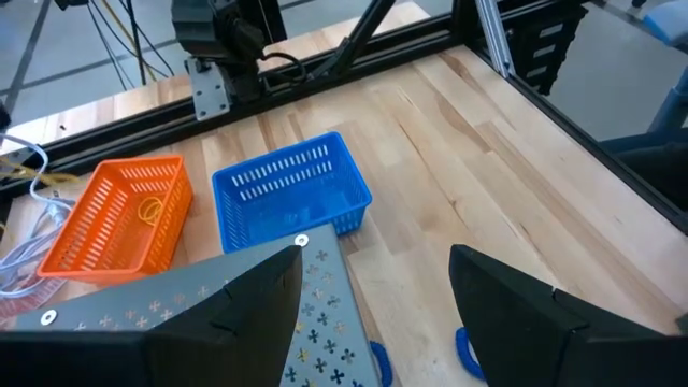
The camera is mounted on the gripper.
* **orange-red basket (x, y):** [113, 219]
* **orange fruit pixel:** Not in this picture
* **the blue basket distance from fingertips:** 12.9 inches
